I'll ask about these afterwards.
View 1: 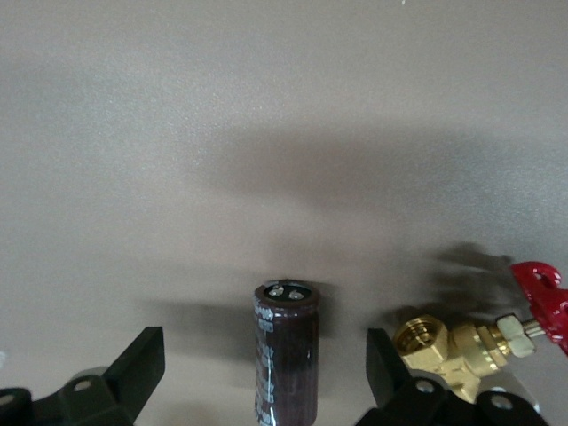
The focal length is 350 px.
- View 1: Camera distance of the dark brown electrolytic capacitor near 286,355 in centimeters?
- ~14.5 cm
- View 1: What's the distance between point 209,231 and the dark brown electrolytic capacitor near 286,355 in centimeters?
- ~6.6 cm
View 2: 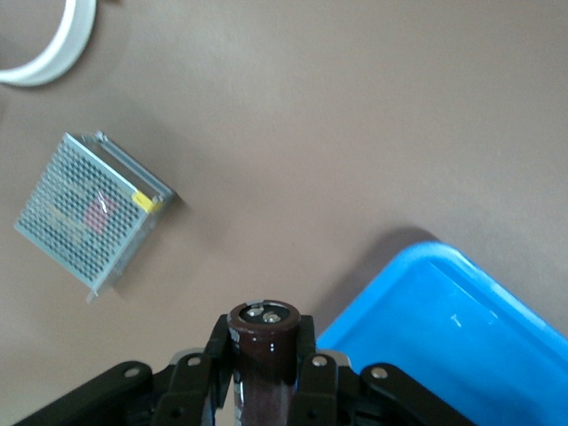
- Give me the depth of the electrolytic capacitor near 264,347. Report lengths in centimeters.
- ~13.0 cm
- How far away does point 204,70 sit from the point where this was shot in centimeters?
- ~31.0 cm
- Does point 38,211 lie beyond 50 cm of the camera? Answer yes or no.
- no
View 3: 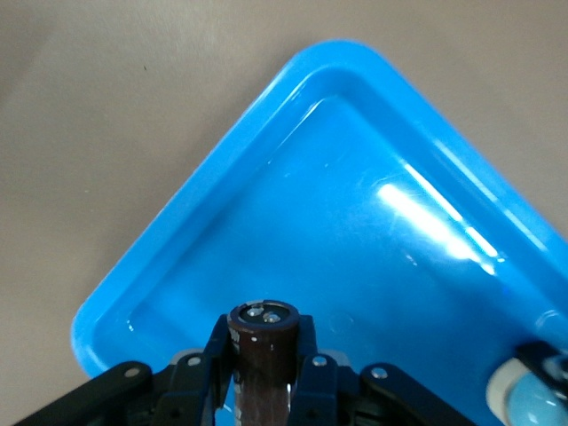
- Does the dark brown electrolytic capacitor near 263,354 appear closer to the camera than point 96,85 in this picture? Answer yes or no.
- yes
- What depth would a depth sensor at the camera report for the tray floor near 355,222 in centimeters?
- ~22.0 cm
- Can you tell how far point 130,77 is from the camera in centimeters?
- ~21.3 cm
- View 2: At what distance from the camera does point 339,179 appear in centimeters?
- ~31.2 cm
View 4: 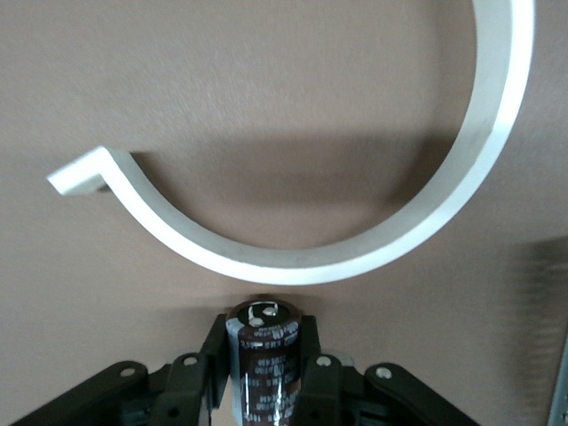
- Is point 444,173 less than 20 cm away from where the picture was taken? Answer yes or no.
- yes
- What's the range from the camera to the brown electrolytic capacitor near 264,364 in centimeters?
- ~12.9 cm
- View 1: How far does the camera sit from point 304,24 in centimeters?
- ~14.6 cm
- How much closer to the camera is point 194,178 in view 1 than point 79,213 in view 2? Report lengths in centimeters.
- 15.1 cm
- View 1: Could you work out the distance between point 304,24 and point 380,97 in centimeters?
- ~4.5 cm
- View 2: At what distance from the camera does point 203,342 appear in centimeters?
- ~36.0 cm
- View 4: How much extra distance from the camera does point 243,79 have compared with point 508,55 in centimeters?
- ~2.4 cm
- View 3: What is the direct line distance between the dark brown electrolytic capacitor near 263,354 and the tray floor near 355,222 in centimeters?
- ~11.5 cm
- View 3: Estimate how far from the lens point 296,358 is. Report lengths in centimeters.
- ~13.1 cm
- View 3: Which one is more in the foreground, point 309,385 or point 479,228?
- point 309,385
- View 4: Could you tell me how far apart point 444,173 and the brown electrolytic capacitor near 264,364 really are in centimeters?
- ~10.3 cm
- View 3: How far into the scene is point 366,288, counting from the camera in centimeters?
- ~22.8 cm
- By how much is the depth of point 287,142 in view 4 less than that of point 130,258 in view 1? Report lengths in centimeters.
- 2.3 cm
